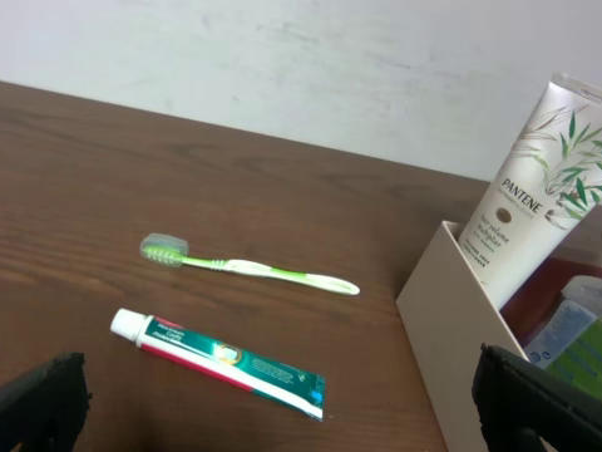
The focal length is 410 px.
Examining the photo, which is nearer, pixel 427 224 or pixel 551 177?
pixel 551 177

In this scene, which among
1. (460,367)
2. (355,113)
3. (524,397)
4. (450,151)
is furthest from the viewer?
(450,151)

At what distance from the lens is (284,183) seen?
0.50 meters

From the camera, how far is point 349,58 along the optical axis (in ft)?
1.79

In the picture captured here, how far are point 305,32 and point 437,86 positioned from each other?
0.661 feet

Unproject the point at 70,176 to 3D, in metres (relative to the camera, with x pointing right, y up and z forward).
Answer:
(-0.230, 0.050, 0.390)

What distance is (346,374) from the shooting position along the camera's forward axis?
11.55 inches

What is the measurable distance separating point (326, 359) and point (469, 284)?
0.367 ft

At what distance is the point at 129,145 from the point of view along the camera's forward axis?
1.540ft

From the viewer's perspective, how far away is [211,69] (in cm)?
53.3

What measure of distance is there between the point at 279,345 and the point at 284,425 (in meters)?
0.06

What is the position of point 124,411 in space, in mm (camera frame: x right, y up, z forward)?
(-101, -106, 225)

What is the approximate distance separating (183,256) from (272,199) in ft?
0.51

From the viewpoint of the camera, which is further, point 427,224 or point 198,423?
point 427,224

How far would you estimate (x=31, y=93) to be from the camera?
505mm

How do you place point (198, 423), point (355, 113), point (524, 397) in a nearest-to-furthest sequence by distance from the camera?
point (524, 397), point (198, 423), point (355, 113)

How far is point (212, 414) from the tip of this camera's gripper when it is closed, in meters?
0.17

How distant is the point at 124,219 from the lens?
1.185 feet

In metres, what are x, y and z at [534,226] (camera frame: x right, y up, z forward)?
(0.139, 0.000, 0.251)

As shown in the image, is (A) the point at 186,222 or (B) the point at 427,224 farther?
(B) the point at 427,224

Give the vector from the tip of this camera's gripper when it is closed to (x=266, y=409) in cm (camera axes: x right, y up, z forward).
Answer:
(-1.4, -8.1, 15.8)

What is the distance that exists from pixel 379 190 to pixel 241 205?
8.27 inches

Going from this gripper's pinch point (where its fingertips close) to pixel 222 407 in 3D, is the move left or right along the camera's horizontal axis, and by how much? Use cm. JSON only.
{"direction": "left", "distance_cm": 4.1}

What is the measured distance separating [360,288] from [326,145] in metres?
0.30

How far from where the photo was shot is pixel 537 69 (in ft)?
1.92

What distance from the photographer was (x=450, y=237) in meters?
0.30

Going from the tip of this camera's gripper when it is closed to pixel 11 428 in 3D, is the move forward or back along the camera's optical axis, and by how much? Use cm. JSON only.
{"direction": "back", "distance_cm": 2.9}
